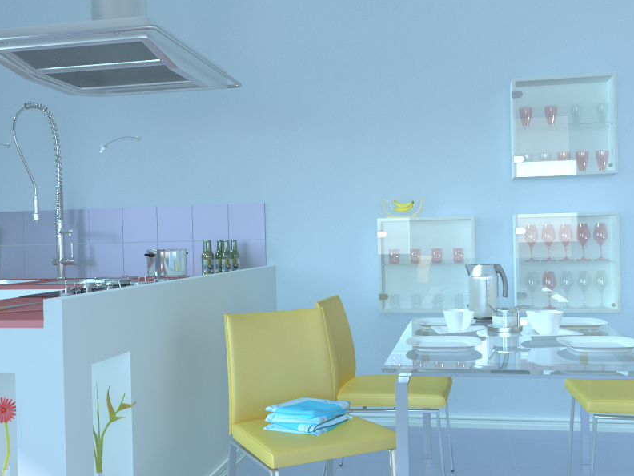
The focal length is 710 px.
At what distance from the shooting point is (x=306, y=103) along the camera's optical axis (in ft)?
11.8

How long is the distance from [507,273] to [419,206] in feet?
1.75

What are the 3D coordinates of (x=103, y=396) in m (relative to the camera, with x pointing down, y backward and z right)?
(0.46, -2.05, -0.62)

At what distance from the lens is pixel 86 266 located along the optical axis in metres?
3.83

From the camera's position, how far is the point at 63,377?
1.70 meters

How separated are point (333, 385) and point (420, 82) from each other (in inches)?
68.8

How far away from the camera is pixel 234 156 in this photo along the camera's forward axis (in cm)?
367

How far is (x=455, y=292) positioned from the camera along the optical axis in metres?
3.29

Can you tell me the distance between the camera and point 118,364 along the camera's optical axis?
2.04 m

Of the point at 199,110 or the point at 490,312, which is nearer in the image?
the point at 490,312

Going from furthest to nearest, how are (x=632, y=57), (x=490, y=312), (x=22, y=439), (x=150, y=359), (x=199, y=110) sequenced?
1. (x=199, y=110)
2. (x=632, y=57)
3. (x=490, y=312)
4. (x=150, y=359)
5. (x=22, y=439)

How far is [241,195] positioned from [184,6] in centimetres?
104

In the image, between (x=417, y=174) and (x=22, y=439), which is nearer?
(x=22, y=439)

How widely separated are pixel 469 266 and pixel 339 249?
0.89 meters

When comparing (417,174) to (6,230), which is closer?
(417,174)

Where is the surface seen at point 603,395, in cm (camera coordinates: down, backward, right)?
(53, -237, 96)

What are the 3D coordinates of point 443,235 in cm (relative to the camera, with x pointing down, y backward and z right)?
(-1, -330, 59)

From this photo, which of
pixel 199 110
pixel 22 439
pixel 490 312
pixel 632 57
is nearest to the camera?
pixel 22 439

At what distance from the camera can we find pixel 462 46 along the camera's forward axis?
344 cm

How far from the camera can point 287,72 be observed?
361 cm

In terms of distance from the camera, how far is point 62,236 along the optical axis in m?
3.71

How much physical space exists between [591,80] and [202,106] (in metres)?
1.90

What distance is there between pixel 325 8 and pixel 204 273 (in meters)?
1.45
